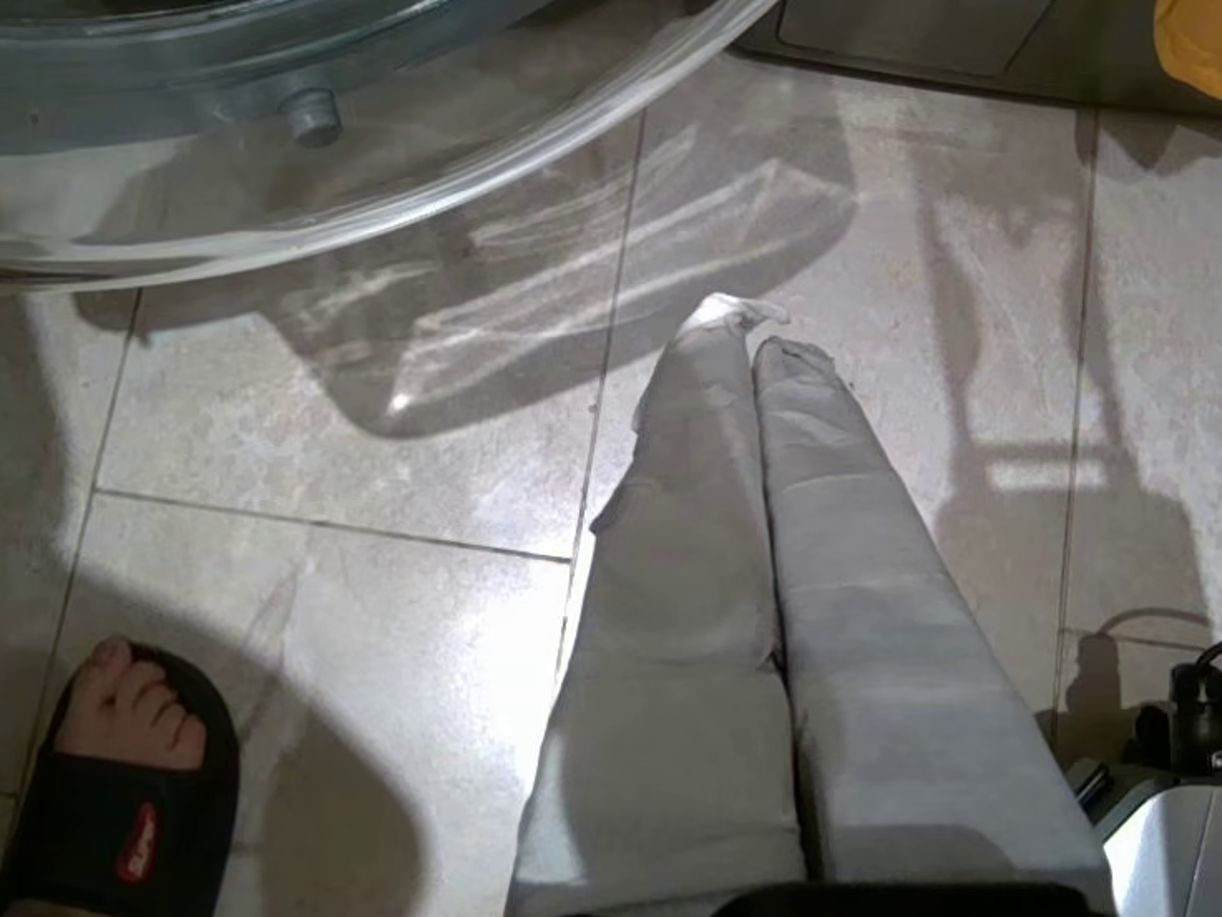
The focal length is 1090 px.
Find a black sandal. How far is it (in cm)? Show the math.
Position in the image: (122, 838)
Edges: (33, 770), (232, 829)
Size in pixels = √((232 − 33)² + (829 − 770)²) = 208 px
Actual size ≈ 12.5 cm
Distance = focal length × actual size ÷ size in pixels = 1090 × 12.5 ÷ 208 = 65.5 cm
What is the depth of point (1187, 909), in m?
0.47
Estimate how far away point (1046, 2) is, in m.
0.68
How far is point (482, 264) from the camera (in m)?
0.78
